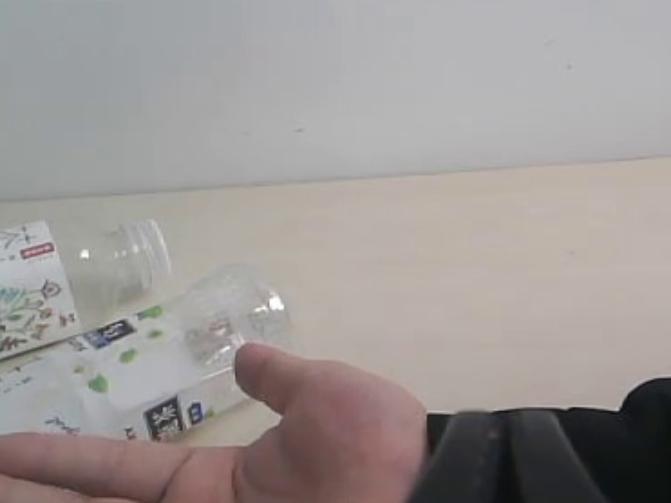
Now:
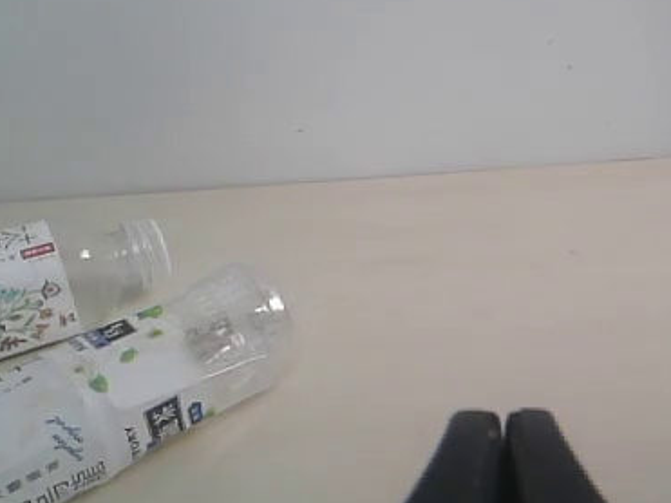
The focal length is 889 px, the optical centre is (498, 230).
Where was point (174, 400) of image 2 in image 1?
[174, 401]
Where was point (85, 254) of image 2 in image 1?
[85, 254]
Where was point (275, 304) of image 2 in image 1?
[275, 304]
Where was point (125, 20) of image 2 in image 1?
[125, 20]
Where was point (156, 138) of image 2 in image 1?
[156, 138]
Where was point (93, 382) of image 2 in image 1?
[92, 383]
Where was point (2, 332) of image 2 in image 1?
[2, 332]
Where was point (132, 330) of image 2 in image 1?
[132, 330]
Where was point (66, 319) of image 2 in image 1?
[65, 319]
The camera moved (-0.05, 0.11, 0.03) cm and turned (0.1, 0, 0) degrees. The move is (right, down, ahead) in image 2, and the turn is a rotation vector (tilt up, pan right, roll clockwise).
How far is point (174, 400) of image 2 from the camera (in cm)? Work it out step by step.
Match in image 1: (174, 401)
Lens distortion: small
Without the rotation = (174, 401) rotated by (-0.1, 0, 0) degrees = (174, 403)
Disparity in y = 403 - 400 = 3 px, too small to triangulate
Depth: about 38.0 cm
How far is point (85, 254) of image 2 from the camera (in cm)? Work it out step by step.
Match in image 1: (85, 254)
Lens distortion: small
Without the rotation = (85, 254) rotated by (-0.1, 0, 0) degrees = (85, 256)
Disparity in y = 256 - 254 = 2 px, too small to triangulate
Depth: about 48.5 cm
